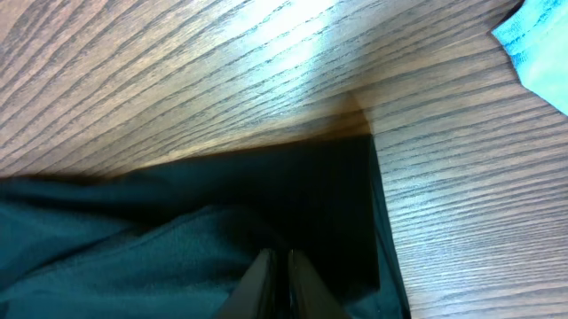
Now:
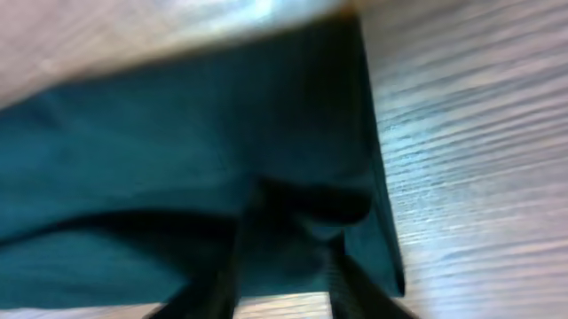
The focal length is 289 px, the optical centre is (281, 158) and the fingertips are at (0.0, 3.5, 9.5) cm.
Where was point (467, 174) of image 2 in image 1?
[448, 233]
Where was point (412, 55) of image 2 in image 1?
[404, 158]
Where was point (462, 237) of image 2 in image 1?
[451, 281]
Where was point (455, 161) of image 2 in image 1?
[439, 224]
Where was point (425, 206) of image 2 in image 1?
[421, 256]
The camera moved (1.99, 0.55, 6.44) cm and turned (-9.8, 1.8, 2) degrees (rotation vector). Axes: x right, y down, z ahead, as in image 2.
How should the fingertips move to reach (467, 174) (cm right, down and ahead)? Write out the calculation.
Same point in image 1: (448, 233)
Lens distortion: small
Without the rotation = (448, 233) rotated by (9.8, -1.8, -2) degrees = (433, 176)
Disparity in x = 433 − 467 = -34 px
Pixels from centre = 433 − 281 = 152 px
Depth = (focal length × move right − pixels from centre × move ahead) ÷ disparity = (289 × 1.99 − 152 × 6.44) ÷ (-34) = (575.11 − 978.88) ÷ (-34) = -403.77 ÷ (-34) = 11.9 cm
Right of the camera = (x − centre x) × depth ÷ focal length = (467 − 281) × 11.9 ÷ 289 = 7.7 cm
Down from the camera = (y − centre y) × depth ÷ focal length = (174 − 158) × 11.9 ÷ 289 = 0.7 cm
Offset = (right, down, depth) − fingertips = (7.7, 0.7, 11.9) − (0.0, 3.5, 9.5) = (7.7, -2.8, 2.4) cm
Would closing now pinch that exact spot? no
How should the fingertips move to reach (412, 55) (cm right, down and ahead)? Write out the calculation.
Same point in image 1: (404, 158)
Lens distortion: small
Without the rotation = (404, 158) rotated by (9.8, -1.8, -2) degrees = (394, 104)
Disparity in y = 104 − 55 = 49 px
Pixels from centre = 104 − 158 = -54 px
Depth = (focal length × move down − pixels from centre × move ahead) ÷ disparity = (289 × 0.55 − (-54) × 6.44) ÷ 49 = (158.95 − (-347.76)) ÷ 49 = 506.71 ÷ 49 = 10.3 cm
Right of the camera = (x − centre x) × depth ÷ focal length = (412 − 281) × 10.3 ÷ 289 = 4.7 cm
Down from the camera = (y − centre y) × depth ÷ focal length = (55 − 158) × 10.3 ÷ 289 = -3.7 cm
Offset = (right, down, depth) − fingertips = (4.7, -3.7, 10.3) − (0.0, 3.5, 9.5) = (4.7, -7.2, 0.8) cm
Would closing now pinch that exact spot? no
